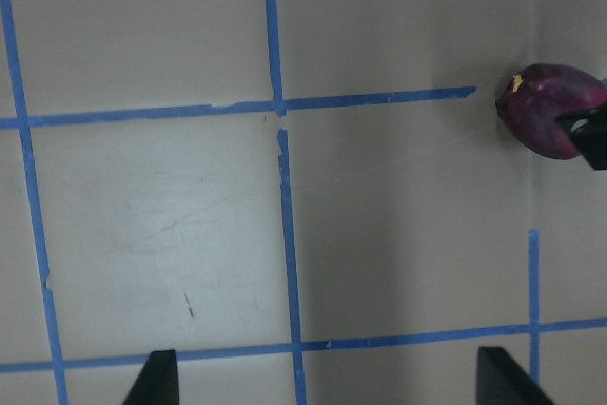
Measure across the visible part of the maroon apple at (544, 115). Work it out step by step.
Actual span ≈ 7.3 cm
Edge pixels: (527, 146), (571, 68)
Apparent span = √((571 - 527)² + (146 - 68)²) = 90 px
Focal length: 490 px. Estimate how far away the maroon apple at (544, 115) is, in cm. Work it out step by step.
Depth = focal length · actual span / apparent span = 490 · 7.3 / 90 = 39.7 cm
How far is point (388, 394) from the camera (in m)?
0.503
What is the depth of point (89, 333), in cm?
48.7
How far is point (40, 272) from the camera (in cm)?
47.7
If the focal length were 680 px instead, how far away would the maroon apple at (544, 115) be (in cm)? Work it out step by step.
Depth = focal length · actual span / apparent span = 680 · 7.3 / 90 = 55.2 cm
